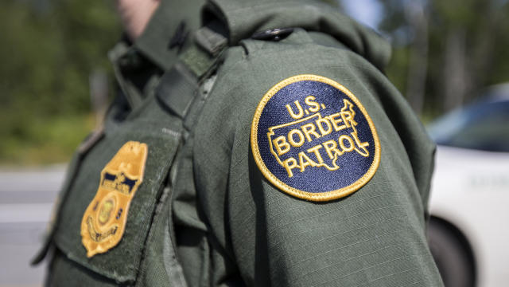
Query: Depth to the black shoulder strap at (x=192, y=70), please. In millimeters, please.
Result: Approximately 537 millimeters.
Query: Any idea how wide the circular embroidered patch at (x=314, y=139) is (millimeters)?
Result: The circular embroidered patch at (x=314, y=139): about 90 millimeters.
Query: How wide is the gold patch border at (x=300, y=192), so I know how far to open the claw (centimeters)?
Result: 8.7 centimeters, roughly.
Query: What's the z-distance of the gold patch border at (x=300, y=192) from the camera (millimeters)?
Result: 458 millimeters from the camera.
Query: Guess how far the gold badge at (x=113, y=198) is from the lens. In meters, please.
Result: 0.543 meters from the camera.
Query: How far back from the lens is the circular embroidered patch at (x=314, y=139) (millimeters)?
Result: Its depth is about 467 millimeters.
